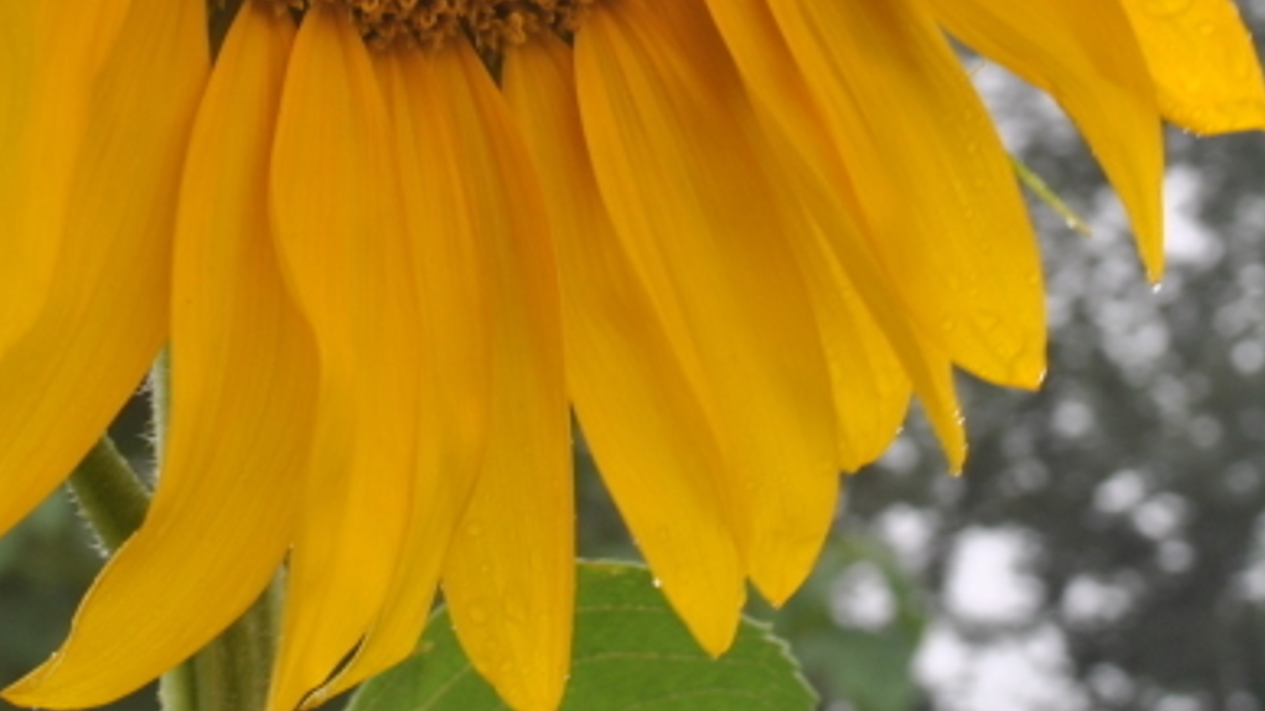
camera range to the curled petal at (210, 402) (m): 0.447
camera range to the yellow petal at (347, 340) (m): 0.452
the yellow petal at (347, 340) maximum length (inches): 3.1
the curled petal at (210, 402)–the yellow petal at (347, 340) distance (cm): 1.8
